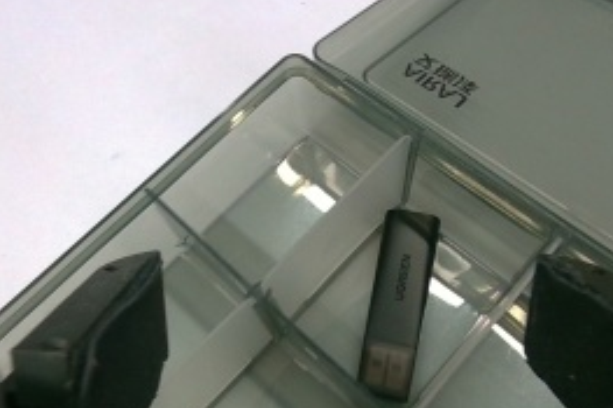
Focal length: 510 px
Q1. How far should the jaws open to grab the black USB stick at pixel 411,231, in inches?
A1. 0.6 in

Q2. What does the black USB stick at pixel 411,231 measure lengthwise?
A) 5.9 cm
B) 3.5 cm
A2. A)

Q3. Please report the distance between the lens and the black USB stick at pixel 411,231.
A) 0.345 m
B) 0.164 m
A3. B)

